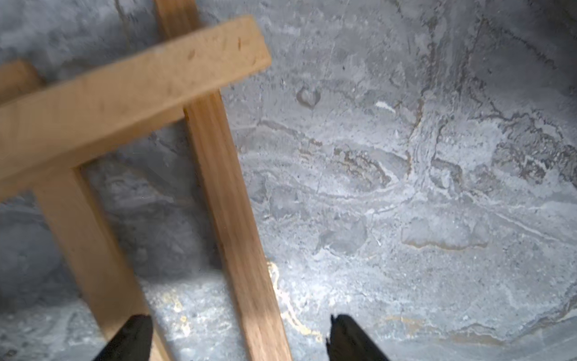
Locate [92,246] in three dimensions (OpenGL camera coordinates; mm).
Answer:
(-80, -25, -116)

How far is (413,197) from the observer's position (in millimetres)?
203

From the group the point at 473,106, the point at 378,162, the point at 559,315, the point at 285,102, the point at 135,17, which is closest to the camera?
the point at 135,17

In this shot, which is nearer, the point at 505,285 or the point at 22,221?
the point at 22,221

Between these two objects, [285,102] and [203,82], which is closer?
[203,82]

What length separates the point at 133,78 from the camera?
0.321 feet

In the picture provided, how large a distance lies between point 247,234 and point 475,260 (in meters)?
0.16

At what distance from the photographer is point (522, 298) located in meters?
0.24

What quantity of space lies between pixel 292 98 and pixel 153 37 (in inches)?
3.07

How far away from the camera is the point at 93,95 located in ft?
0.31

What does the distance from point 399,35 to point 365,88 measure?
0.134 feet

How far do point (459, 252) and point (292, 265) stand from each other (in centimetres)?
11.6

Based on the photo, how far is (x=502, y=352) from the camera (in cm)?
23.2

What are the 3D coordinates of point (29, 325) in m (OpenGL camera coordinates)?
(-0.115, -0.060, -0.122)

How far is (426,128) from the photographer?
0.678 feet

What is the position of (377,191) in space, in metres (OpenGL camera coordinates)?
(0.051, -0.006, -0.193)

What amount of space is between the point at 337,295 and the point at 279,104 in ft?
0.35

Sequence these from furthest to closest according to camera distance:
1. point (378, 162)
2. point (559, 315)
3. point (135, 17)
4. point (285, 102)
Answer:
point (559, 315)
point (378, 162)
point (285, 102)
point (135, 17)

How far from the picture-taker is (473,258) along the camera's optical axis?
22.2 cm

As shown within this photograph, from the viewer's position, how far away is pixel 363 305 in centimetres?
19.0

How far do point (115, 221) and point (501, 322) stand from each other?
0.25 meters

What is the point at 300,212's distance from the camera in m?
0.17
